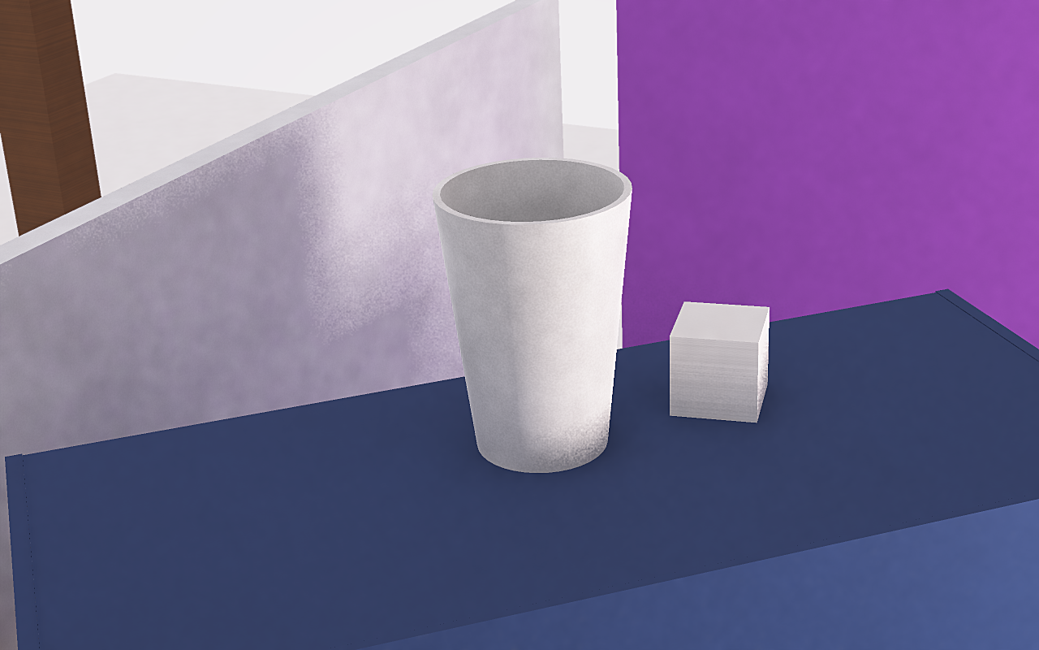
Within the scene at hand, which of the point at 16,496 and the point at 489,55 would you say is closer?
the point at 16,496

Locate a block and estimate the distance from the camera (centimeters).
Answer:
(719, 361), 68.4 centimeters

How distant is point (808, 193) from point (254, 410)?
49.4 centimetres

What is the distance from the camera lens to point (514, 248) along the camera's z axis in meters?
0.609

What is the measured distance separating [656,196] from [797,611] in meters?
0.779

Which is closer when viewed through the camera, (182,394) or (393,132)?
(182,394)

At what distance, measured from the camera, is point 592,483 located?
651 mm

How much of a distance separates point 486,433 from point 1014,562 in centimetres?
21.4

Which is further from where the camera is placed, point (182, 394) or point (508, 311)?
point (182, 394)

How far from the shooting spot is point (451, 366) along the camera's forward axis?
4.216 feet

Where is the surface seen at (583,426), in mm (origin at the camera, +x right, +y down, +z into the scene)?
(26, 41, 655)

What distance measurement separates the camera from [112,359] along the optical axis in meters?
0.921

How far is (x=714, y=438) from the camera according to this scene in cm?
68.0

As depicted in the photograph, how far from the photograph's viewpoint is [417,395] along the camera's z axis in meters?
0.729

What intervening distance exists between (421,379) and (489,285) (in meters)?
0.630

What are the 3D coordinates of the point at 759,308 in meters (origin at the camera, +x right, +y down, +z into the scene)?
(0.105, -0.007, 0.708)

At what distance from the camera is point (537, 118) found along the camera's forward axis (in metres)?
1.352

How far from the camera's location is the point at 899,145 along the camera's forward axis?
124.1 centimetres
